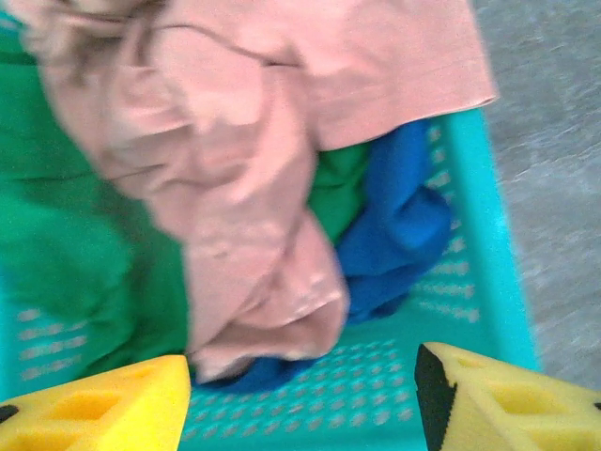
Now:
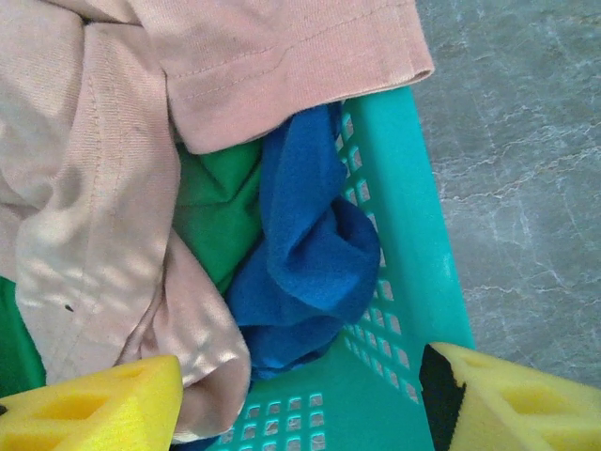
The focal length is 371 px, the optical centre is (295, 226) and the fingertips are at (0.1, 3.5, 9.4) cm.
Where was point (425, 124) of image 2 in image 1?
[513, 106]
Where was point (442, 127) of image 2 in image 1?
[527, 107]
